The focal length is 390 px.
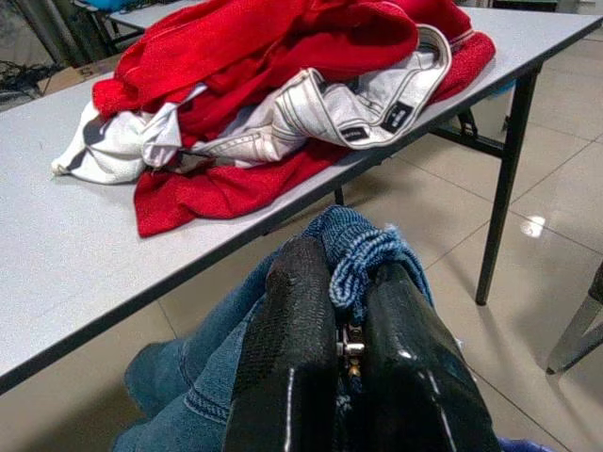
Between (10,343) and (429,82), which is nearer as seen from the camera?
(10,343)

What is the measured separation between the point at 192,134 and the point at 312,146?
129 mm

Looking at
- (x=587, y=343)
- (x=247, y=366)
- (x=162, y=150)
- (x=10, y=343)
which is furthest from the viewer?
(x=587, y=343)

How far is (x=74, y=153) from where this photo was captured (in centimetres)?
49.1

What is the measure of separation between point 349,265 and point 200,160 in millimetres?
370

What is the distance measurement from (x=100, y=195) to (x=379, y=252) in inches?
17.89

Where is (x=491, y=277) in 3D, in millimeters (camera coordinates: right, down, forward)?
(472, 124, 959)

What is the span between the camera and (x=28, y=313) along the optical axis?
0.328 metres

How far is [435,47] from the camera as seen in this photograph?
0.457 metres

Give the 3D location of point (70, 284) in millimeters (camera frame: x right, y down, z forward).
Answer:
(-213, 51, 344)

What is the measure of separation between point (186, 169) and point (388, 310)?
38.9 cm

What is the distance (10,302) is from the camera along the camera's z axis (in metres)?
0.342

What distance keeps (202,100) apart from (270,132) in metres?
0.079

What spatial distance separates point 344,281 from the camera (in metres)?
0.070

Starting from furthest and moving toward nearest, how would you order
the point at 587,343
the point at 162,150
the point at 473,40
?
the point at 587,343 → the point at 473,40 → the point at 162,150

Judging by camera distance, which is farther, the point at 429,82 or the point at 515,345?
the point at 515,345

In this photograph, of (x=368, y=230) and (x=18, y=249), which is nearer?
(x=368, y=230)

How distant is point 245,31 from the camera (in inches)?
15.79

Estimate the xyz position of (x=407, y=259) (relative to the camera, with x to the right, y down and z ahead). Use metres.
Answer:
(0.021, 0.006, 0.078)

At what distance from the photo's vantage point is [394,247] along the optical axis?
0.251 feet

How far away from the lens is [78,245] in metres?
0.385

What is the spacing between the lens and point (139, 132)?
0.407 m

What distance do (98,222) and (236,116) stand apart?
19.0 cm
